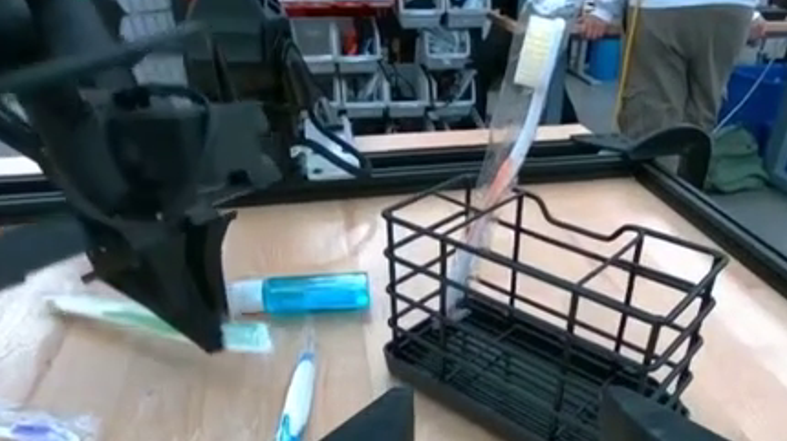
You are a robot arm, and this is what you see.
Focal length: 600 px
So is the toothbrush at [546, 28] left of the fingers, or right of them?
Easy: right.
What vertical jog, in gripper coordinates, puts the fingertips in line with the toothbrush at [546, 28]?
You'd move 0.079 meters up.
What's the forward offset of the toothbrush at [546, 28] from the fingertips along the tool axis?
Estimated 0.174 meters.
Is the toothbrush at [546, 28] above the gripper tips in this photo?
Yes.
